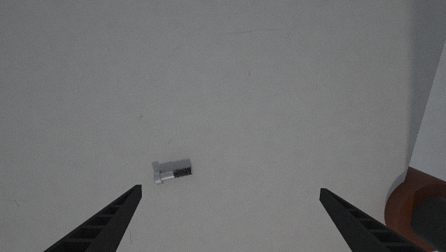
> How far does the hand need to go straight ahead to be even with the bolt?
(A) 21.8 cm (B) 13.8 cm
(B) 13.8 cm
> Sideways move to line up with the bolt, please.
(A) 5.8 cm to the right (B) 5.8 cm to the left
(B) 5.8 cm to the left
